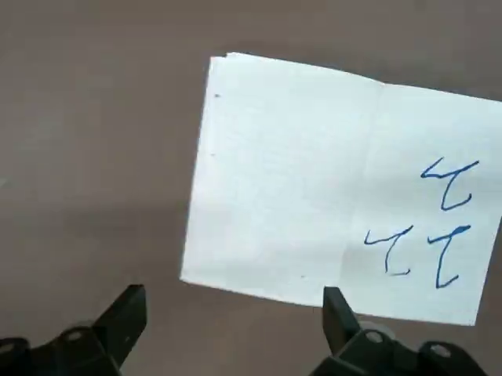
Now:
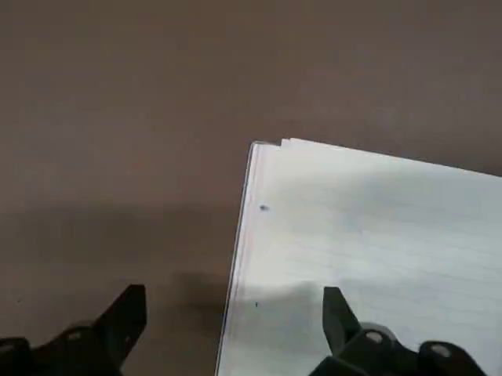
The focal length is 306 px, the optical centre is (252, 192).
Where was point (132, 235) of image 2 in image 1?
[136, 115]
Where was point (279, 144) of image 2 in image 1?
[225, 56]
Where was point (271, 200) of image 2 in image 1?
[220, 91]
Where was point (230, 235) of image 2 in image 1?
[196, 114]
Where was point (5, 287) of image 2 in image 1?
[59, 149]
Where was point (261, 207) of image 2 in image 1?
[214, 95]
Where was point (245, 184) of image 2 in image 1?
[205, 82]
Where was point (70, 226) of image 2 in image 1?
[98, 111]
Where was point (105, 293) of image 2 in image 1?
[120, 152]
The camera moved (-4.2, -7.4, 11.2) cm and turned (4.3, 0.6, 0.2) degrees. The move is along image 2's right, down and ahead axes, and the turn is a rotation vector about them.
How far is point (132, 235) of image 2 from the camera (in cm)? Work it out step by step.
In image 1: (136, 115)
Lens distortion: small
Corrected for the turn = (136, 115) rotated by (-4.3, -0.6, -0.2) degrees = (134, 139)
Shift in y = 139 - 235 = -96 px
Pixels from centre = 139 - 192 = -53 px
Depth = (focal length * move down - pixels from centre * move ahead) / shift = (306 * (-7.4) - (-53) * 11.2) / (-96) = (-2264.4 - (-593.6)) / (-96) = -1670.8 / (-96) = 17.4 cm
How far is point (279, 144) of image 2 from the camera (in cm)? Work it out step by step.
In image 1: (225, 56)
Lens distortion: small
Corrected for the turn = (225, 56) rotated by (-4.3, -0.6, -0.2) degrees = (222, 83)
Shift in y = 83 - 144 = -61 px
Pixels from centre = 83 - 192 = -109 px
Depth = (focal length * move down - pixels from centre * move ahead) / shift = (306 * (-7.4) - (-109) * 11.2) / (-61) = (-2264.4 - (-1220.8)) / (-61) = -1043.6 / (-61) = 17.1 cm
